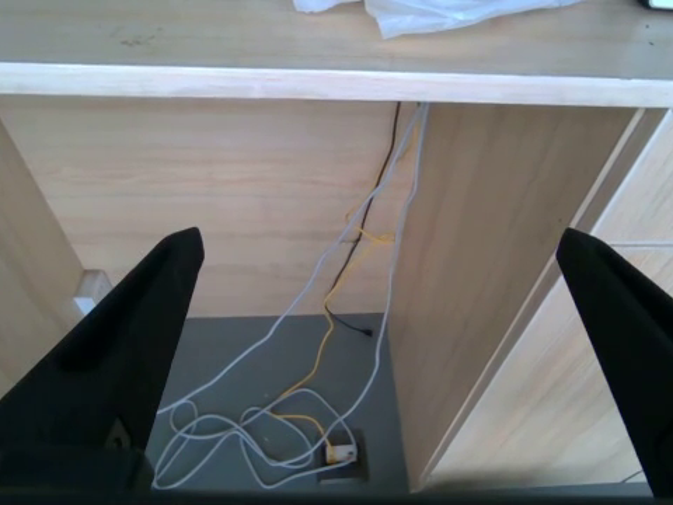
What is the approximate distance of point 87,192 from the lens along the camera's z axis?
937 mm

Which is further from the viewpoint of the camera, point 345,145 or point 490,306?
point 345,145

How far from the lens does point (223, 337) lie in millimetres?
1207

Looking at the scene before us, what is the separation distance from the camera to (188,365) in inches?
45.60

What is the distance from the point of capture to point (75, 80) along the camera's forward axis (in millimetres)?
242

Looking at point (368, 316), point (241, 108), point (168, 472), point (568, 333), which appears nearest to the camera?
point (568, 333)

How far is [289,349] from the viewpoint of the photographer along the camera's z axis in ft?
3.88

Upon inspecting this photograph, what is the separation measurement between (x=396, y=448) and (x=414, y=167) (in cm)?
62.3

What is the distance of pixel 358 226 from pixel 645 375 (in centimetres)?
93.3

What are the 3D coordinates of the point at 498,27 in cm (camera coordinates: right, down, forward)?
(10.6, -14.7, 30.2)

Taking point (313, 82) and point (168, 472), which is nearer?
point (313, 82)

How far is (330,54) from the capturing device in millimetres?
264

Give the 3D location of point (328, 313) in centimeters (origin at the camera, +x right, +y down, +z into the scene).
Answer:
(-1.6, 16.4, 124.4)

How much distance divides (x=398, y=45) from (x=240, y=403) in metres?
0.99

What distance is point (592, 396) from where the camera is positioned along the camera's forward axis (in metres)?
0.59

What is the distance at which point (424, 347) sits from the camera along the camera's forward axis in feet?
2.78

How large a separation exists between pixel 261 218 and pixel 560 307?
0.69 meters

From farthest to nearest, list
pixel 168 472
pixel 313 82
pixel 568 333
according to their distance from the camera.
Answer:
pixel 168 472 → pixel 568 333 → pixel 313 82

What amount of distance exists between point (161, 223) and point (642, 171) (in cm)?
90.1

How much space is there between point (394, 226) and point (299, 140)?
28.8 cm

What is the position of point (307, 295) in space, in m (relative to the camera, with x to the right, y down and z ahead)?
(-0.069, 0.111, 1.195)

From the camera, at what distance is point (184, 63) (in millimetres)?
245

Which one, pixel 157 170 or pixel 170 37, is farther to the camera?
pixel 157 170
